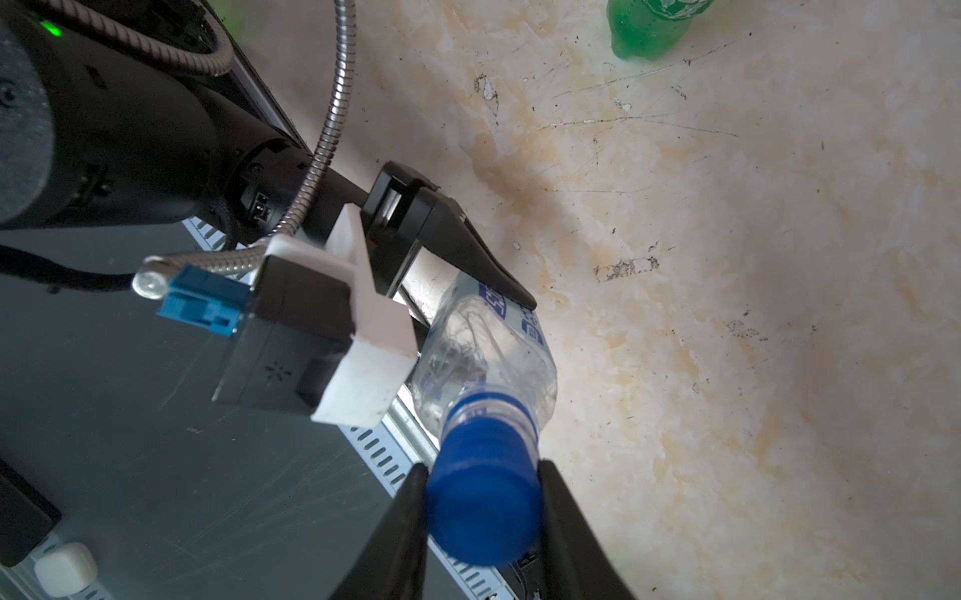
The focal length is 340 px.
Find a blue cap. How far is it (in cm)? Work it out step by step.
Location: (482, 484)
Opposite edges: (425, 491), (540, 491)
Size in the image = 540 - 425 = 115 px
Actual size: about 2.6 cm
Distance = focal length * actual size / size in the image = 340 * 2.6 / 115 = 7.7 cm
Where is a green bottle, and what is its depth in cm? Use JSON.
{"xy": [648, 23], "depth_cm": 22.9}
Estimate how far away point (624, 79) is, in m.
0.284
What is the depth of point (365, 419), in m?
0.110
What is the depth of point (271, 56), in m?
0.290
